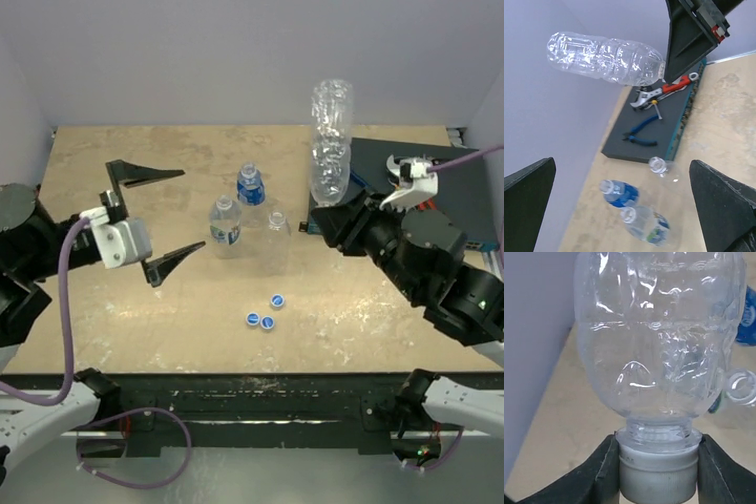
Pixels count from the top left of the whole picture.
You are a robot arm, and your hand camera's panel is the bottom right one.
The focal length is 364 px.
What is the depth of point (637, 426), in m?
0.121
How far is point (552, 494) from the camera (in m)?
0.080
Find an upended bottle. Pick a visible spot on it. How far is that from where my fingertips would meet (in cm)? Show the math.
Where the fingertips would meet: at (660, 445), depth: about 14.6 cm
Upended bottle: at (660, 293), depth: about 10.7 cm
Ahead = object depth - fingertip depth = 10.7 - 14.6 = -3.9 cm
Right of the fingertips: about 0.1 cm
Down from the fingertips: about -5.4 cm
Total distance = sqrt(ahead^2 + right^2 + down^2) = sqrt((-3.9)^2 + 0.1^2 + (-5.4)^2) = 6.7 cm
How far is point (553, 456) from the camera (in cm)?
73.7
